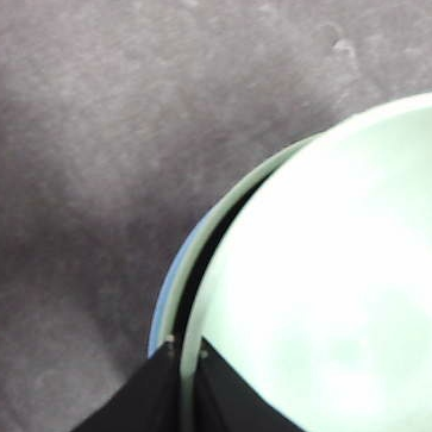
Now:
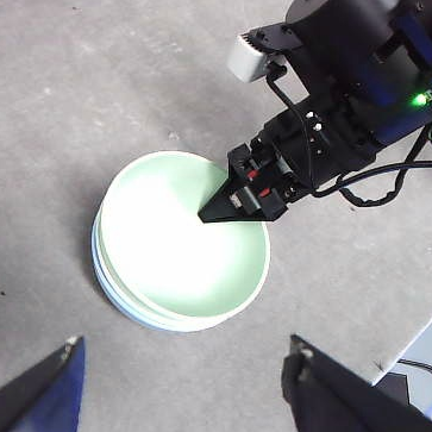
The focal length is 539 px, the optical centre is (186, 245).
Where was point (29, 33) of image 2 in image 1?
out of view
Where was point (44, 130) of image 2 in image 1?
[69, 4]
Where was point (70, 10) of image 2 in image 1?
out of view
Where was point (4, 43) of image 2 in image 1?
out of view
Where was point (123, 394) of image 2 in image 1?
out of view
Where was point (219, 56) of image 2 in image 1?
out of view
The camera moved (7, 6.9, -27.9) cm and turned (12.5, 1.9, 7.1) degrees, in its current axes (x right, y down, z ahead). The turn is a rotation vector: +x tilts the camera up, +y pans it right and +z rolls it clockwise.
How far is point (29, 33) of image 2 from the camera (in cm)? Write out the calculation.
Match in image 1: out of view, so can't triangulate
Depth ≈ 57.7 cm
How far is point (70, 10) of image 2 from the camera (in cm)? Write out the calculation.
Match in image 1: out of view, so can't triangulate
Depth ≈ 60.6 cm
